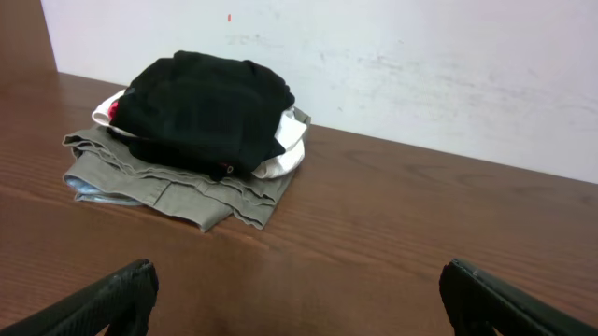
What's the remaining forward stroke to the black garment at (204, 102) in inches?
10.9 inches

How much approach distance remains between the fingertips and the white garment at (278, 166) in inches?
10.5 inches

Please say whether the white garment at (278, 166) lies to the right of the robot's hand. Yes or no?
no

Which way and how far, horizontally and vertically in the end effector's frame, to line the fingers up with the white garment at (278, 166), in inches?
1.1 inches to the left; 3.6 inches down

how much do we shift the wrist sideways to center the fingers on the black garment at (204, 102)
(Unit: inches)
4.5 inches to the left

